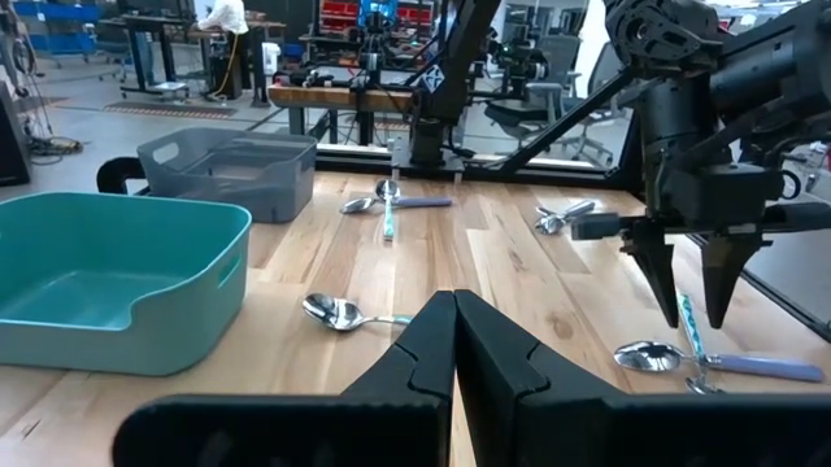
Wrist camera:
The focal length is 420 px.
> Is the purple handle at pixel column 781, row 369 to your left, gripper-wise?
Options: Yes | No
No
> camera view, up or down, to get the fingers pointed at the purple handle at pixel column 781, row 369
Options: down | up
down
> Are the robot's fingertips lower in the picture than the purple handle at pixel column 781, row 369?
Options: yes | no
no
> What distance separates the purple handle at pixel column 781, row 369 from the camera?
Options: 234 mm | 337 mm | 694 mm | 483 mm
337 mm
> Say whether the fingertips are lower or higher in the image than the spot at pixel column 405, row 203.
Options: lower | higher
lower
